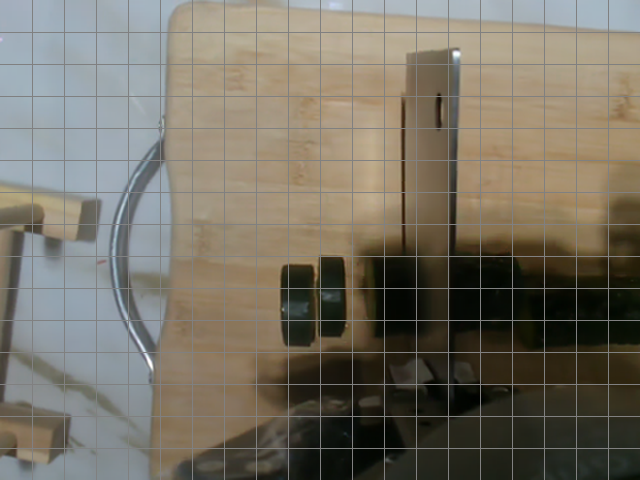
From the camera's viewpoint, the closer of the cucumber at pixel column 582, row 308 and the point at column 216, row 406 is the cucumber at pixel column 582, row 308.
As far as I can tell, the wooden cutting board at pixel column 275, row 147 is 27.6 cm from the camera.
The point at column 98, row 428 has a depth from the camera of 31.4 cm.
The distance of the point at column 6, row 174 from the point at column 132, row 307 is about 9.0 cm.
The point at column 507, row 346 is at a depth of 28.3 cm.
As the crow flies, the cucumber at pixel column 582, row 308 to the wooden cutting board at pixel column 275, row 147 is 15.0 cm.
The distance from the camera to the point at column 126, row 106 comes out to 29.5 cm.
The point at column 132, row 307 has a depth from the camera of 30.5 cm.
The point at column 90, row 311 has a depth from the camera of 30.7 cm.
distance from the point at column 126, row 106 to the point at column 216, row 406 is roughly 15.2 cm
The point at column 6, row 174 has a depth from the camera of 30.0 cm.
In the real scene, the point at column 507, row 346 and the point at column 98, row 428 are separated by 21.1 cm, point to point.
